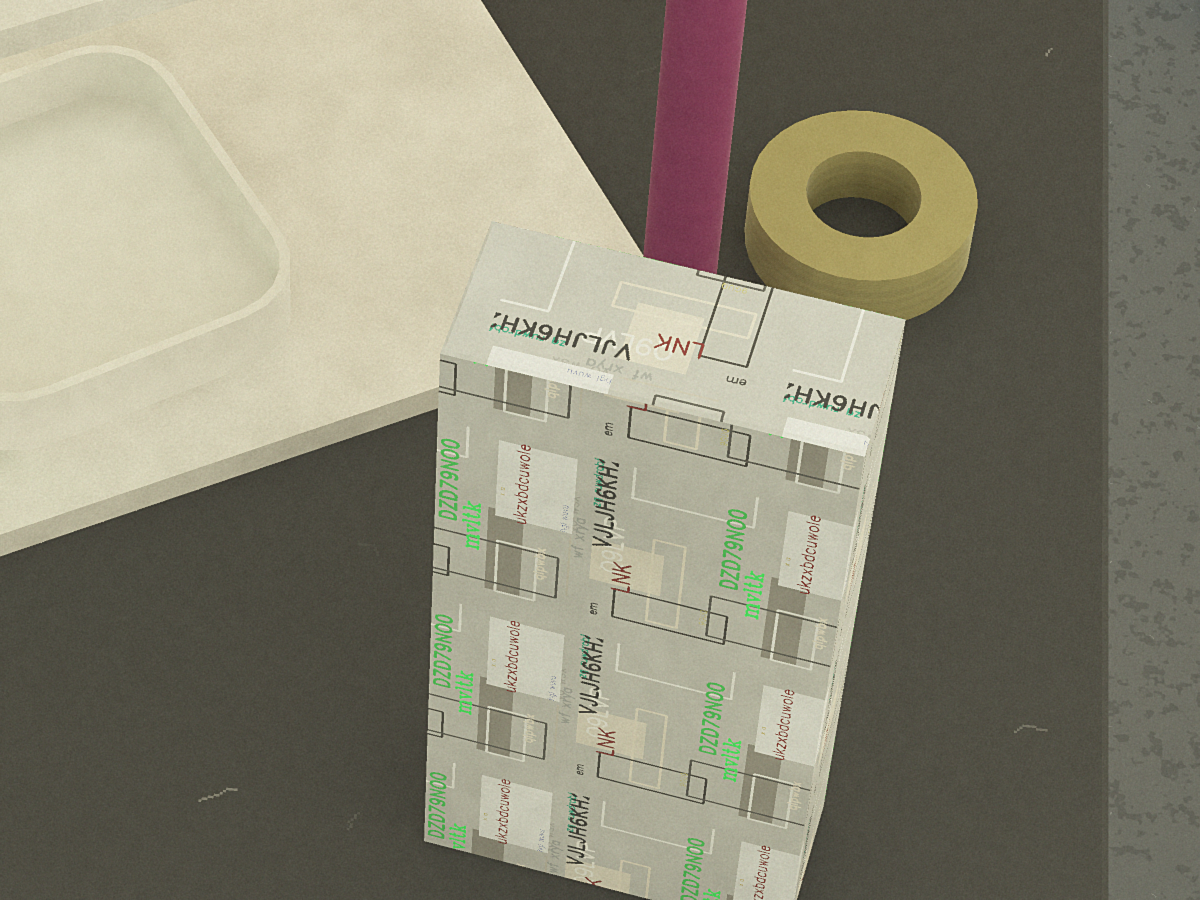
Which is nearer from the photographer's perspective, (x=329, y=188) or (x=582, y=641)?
(x=582, y=641)

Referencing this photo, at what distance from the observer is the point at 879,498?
1.095 m

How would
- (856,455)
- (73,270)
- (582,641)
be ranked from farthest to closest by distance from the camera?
1. (73,270)
2. (582,641)
3. (856,455)

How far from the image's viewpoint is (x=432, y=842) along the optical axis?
1.019m

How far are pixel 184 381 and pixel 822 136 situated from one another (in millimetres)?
195

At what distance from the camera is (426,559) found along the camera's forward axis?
3.526 ft

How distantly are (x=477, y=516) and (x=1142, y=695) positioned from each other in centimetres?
128.8

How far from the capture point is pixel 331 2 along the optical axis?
1.187m

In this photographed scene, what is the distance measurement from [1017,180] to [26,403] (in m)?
0.294

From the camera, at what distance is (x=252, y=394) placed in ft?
3.591

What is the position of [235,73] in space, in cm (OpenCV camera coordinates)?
(-10.3, -10.7, 116.7)

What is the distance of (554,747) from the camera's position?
973mm

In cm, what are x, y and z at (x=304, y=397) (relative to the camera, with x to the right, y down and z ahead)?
(-7.9, -1.4, 109.5)

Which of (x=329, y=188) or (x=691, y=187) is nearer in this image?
(x=691, y=187)

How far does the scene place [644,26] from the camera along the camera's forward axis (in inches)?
47.22

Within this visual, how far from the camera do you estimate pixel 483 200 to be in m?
1.142

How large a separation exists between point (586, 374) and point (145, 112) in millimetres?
318

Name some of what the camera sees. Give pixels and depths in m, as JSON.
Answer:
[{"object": "box", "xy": [646, 566], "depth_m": 0.910}]
